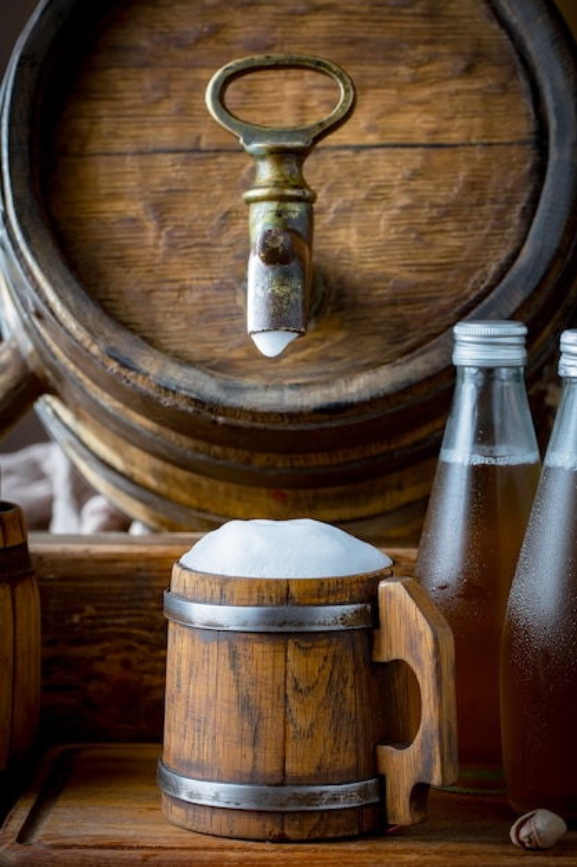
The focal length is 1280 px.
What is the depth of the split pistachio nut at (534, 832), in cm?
72.4
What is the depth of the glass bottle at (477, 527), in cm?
83.4
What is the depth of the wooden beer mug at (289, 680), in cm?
71.4
